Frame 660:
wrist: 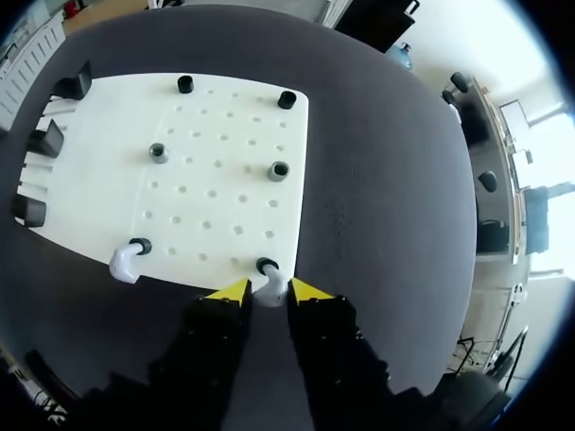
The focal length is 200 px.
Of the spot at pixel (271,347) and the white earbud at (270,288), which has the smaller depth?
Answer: the white earbud at (270,288)
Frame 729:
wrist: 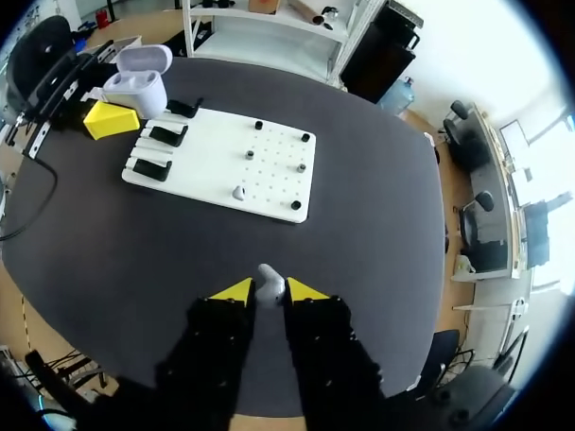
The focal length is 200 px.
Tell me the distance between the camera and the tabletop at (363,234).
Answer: 314 mm
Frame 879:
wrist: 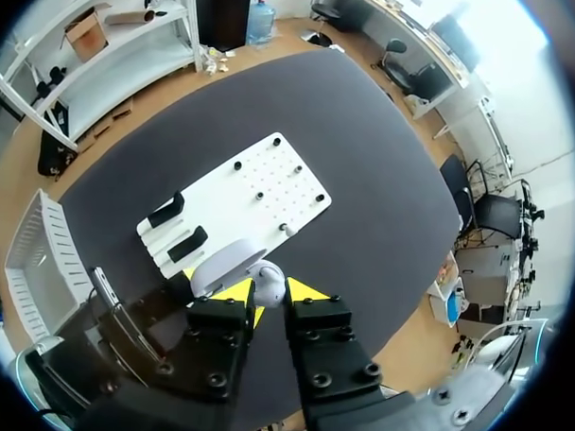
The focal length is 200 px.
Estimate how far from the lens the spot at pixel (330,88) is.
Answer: 394 mm
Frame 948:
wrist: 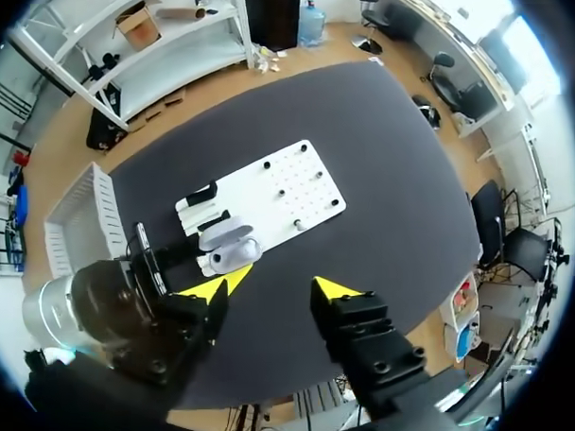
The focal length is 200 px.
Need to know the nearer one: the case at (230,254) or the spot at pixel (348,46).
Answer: the case at (230,254)
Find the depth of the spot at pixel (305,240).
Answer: 363 mm
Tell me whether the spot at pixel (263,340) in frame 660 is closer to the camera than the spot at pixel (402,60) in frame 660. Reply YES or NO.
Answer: YES
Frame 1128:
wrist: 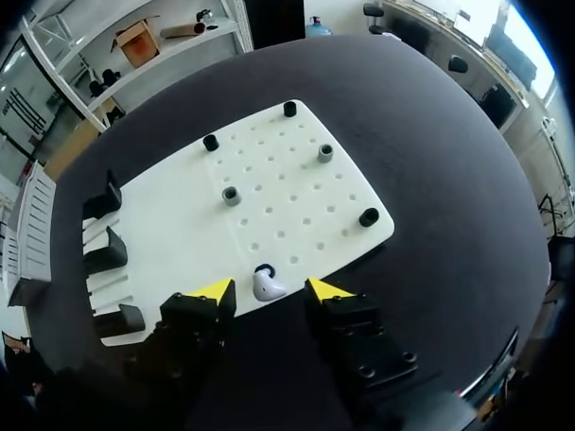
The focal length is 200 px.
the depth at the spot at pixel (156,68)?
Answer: 1007 mm
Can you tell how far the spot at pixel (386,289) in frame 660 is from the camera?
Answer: 160 mm
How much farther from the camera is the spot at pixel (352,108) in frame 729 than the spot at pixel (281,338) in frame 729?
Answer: 142 mm
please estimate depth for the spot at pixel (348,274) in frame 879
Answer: 337 mm
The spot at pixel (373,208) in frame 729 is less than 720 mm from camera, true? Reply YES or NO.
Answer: YES
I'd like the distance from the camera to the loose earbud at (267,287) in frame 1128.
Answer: 96 mm
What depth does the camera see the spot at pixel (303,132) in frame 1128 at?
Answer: 170 mm
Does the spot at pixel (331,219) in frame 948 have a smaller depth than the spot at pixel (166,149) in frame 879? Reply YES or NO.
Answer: NO
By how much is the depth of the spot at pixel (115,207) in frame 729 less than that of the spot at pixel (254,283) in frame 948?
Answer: 129 mm
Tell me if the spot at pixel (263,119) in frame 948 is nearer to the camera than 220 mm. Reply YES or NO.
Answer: NO
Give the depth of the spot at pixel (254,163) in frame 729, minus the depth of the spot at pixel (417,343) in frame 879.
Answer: -851 mm
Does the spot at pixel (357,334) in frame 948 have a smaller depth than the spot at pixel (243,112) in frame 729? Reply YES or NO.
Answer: YES
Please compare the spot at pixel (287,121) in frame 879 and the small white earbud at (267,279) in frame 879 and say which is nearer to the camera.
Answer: the small white earbud at (267,279) in frame 879
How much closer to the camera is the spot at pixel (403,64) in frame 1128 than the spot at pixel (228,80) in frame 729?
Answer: 91 mm
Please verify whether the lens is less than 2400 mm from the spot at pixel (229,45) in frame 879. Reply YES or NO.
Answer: YES
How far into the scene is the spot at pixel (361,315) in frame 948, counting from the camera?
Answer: 74 mm
